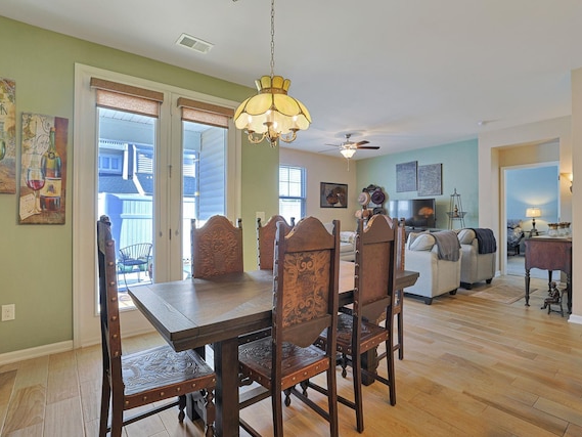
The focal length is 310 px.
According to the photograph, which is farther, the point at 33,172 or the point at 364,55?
the point at 364,55

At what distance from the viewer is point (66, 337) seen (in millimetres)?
2641

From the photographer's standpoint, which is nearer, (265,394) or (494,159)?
(265,394)

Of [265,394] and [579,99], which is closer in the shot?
[265,394]

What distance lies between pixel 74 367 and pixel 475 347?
3325mm

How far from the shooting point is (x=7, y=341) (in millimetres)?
2400

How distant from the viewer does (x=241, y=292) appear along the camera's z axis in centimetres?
183

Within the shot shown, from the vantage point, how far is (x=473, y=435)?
5.61ft

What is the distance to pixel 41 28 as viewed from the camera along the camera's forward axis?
8.30 ft

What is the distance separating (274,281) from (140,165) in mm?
2300

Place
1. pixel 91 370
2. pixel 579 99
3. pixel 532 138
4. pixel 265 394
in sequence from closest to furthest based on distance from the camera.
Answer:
1. pixel 265 394
2. pixel 91 370
3. pixel 579 99
4. pixel 532 138

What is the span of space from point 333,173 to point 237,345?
7.17 m

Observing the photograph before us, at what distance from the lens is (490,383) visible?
224 centimetres

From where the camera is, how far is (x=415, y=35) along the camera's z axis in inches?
110

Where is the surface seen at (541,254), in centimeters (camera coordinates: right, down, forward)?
(301, 43, 390)

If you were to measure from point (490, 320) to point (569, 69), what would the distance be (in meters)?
2.84

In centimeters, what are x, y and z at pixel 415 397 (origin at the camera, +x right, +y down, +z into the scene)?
(80, 116, 205)

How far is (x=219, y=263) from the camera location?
93.1 inches

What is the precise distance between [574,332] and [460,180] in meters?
4.05

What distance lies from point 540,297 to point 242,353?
474 cm

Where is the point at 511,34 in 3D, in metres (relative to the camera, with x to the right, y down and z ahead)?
(1.91, -1.60, 2.81)

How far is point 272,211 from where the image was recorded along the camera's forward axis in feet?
13.1

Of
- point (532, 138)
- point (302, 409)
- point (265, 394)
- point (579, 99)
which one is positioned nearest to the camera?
point (265, 394)
